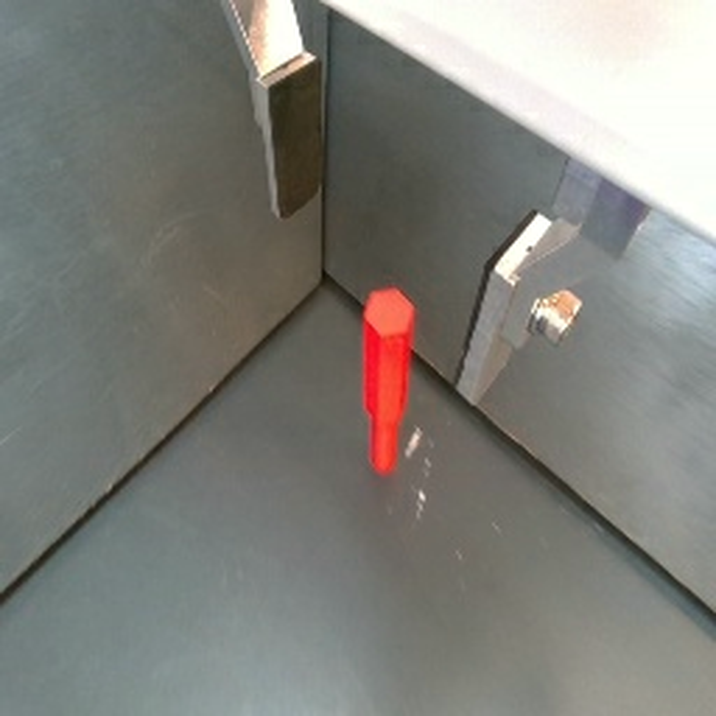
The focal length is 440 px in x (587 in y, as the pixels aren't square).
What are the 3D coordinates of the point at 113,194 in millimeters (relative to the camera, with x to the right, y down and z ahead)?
(-142, -75, 262)

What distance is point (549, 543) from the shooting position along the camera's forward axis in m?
0.24

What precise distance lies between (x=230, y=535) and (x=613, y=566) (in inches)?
8.43

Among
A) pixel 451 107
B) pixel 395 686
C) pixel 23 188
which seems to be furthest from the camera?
pixel 451 107

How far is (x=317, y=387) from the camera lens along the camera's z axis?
11.86 inches

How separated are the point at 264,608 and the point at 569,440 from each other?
184 millimetres

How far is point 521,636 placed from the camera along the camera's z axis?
0.22 m

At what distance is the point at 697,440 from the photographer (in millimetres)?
221

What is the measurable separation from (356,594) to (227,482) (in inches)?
3.69

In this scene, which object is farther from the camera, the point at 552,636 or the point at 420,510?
the point at 420,510

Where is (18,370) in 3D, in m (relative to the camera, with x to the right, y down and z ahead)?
(-0.181, 0.004, 0.237)

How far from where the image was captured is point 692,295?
0.22 m

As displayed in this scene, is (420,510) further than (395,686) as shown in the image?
Yes

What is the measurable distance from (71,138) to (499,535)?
0.30m

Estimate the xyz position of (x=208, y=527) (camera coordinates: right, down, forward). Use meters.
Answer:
(-0.083, 0.073, 0.256)

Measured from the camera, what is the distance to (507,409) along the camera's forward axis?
0.878ft

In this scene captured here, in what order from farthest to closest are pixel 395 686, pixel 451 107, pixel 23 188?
pixel 451 107
pixel 23 188
pixel 395 686

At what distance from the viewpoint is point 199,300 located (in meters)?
0.29

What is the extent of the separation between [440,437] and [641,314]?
0.12 metres

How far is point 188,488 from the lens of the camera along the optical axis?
268 mm

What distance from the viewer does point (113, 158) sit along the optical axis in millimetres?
261

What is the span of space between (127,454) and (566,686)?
0.26m

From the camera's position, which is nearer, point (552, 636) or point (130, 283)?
point (552, 636)
